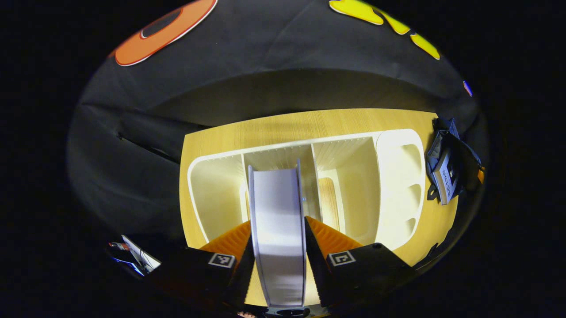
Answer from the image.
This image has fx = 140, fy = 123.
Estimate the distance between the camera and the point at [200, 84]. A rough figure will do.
219 mm
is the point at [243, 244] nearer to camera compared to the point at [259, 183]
yes
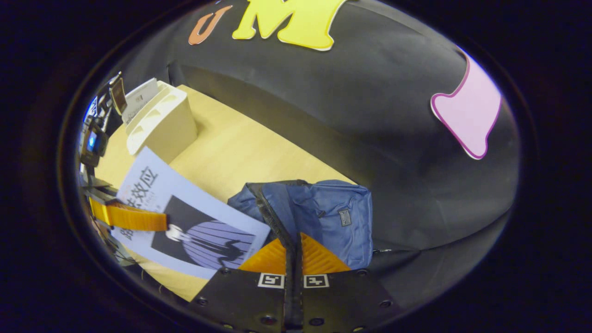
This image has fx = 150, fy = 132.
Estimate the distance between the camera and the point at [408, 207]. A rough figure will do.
370 mm
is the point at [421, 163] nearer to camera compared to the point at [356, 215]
yes
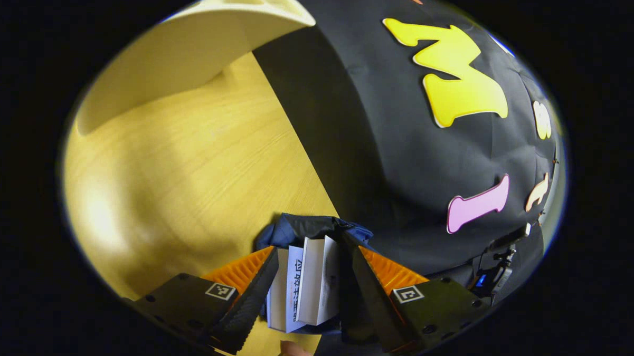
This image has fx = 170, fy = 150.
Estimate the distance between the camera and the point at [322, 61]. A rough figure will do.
242 mm
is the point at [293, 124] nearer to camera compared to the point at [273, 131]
no
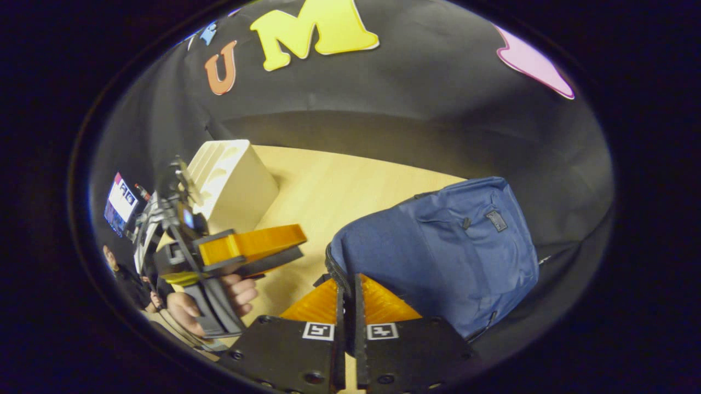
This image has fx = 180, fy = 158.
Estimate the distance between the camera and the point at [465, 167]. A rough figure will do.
357 mm
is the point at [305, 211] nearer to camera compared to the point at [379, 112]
no
